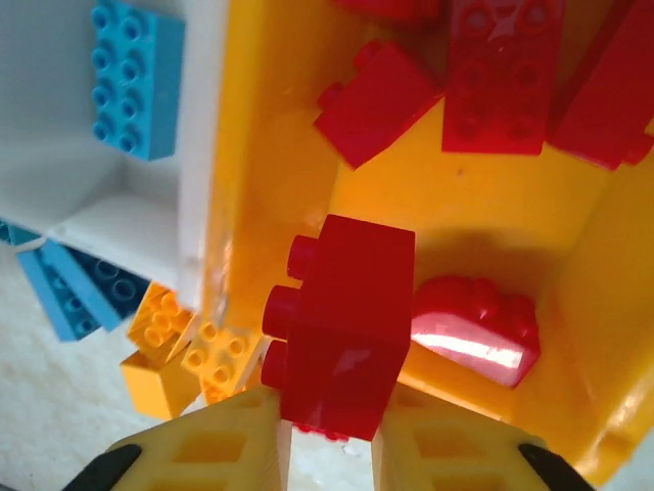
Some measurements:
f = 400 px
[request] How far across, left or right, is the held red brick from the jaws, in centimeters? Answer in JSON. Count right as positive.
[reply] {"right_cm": 0.2}
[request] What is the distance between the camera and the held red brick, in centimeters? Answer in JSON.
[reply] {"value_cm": 6.6}
